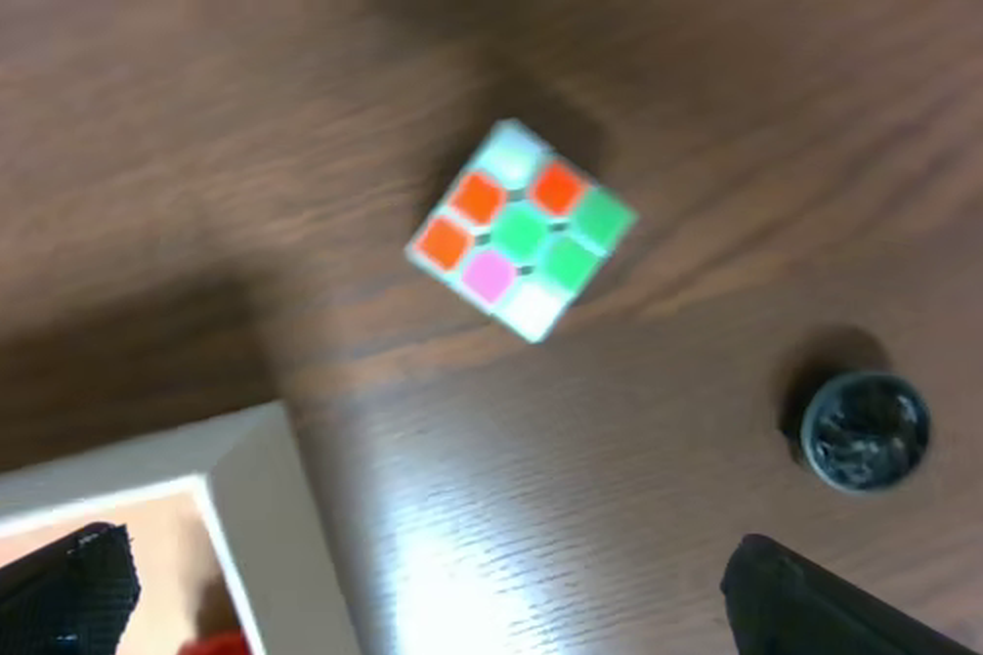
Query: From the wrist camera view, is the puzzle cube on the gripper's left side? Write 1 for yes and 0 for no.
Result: 0
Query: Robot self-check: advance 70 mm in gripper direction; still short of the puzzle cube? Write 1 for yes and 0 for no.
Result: 1
